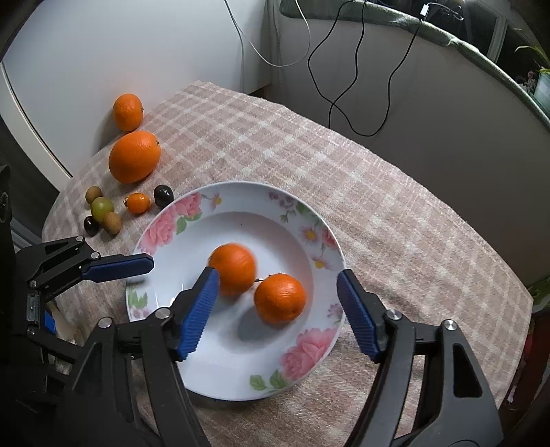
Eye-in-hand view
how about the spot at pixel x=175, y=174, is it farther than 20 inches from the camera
No.

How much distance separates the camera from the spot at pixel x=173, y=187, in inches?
Around 9.1 inches.

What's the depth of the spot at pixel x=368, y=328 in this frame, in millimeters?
Around 69 millimeters.

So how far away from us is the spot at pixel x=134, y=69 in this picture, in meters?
Around 0.265 meters.

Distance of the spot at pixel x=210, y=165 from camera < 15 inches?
Yes.

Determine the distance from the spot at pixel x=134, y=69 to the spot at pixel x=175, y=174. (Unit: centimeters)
Around 27.8 centimeters.

